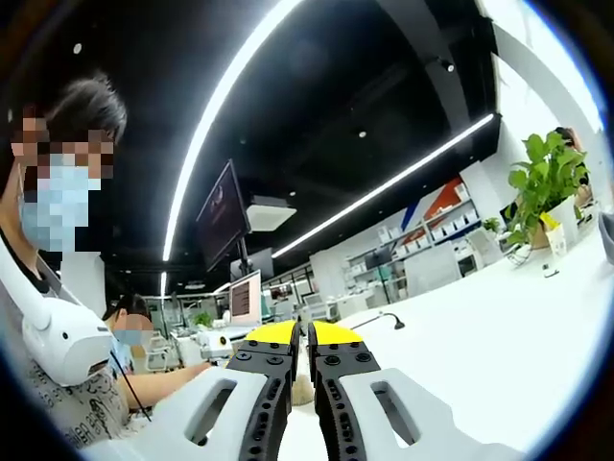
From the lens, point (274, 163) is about 2.99 m away.
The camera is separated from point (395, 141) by 3.08 m.
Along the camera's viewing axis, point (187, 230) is 3.83 m out.
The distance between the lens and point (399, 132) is 2.87 m.
